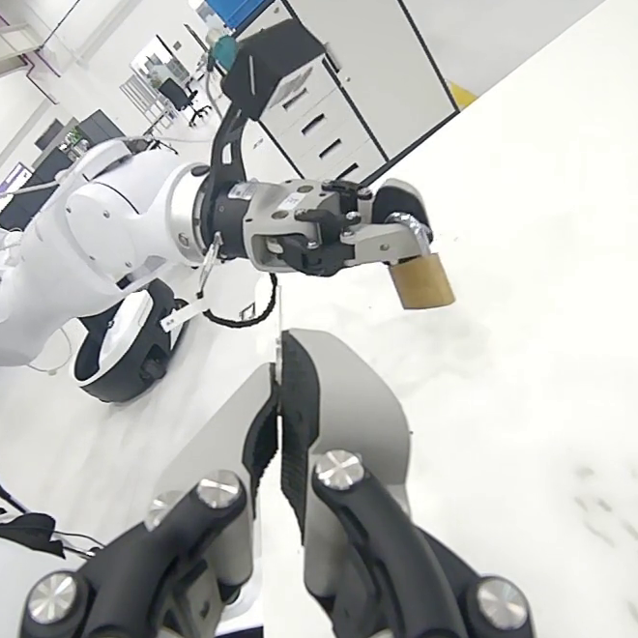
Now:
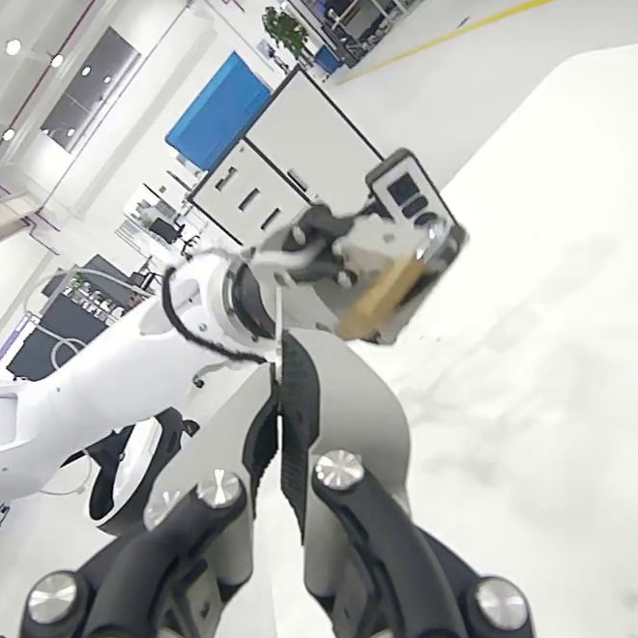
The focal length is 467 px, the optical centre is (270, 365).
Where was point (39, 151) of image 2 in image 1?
out of view
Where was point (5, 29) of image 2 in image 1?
out of view
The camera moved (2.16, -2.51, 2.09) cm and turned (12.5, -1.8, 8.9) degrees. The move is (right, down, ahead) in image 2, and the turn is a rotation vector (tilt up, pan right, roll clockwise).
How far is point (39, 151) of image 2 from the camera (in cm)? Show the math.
Match in image 1: out of view, so can't triangulate
Depth by eye ~ 695.3 cm
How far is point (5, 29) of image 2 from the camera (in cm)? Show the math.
Match in image 1: out of view, so can't triangulate
Depth by eye ~ 546.1 cm
